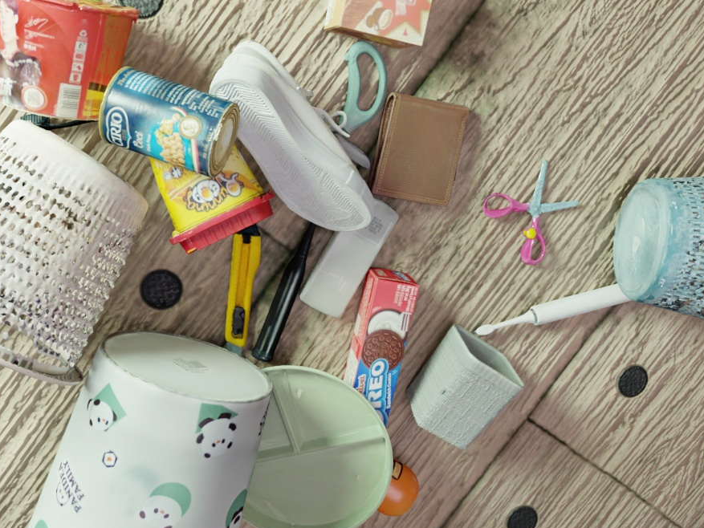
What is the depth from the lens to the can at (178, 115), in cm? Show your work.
Edges: (103, 98), (234, 143)
Real size parallel to the image plane ≈ 13.1 cm
Apparent size = √((234 - 103)² + (143 - 98)²) = 139 px
Focal length ≈ 740 px
Distance = focal length · real size / apparent size = 740 · 13.1 / 139 = 69.7 cm
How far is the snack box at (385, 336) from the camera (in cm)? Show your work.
Edges: (402, 272), (371, 404)
Real size parallel to the image plane ≈ 16.5 cm
Apparent size = √((402 - 371)² + (404 - 272)²) = 136 px
Distance = focal length · real size / apparent size = 740 · 16.5 / 136 = 89.8 cm
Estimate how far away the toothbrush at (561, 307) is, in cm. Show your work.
Edges: (474, 331), (622, 292)
Real size parallel to the image plane ≈ 19.9 cm
Apparent size = √((622 - 474)² + (331 - 292)²) = 153 px
Distance = focal length · real size / apparent size = 740 · 19.9 / 153 = 96.2 cm
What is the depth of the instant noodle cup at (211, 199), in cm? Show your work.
Edges: (171, 220), (273, 194)
Real size parallel to the image plane ≈ 11.2 cm
Apparent size = √((273 - 171)² + (220 - 194)²) = 105 px
Distance = focal length · real size / apparent size = 740 · 11.2 / 105 = 78.9 cm
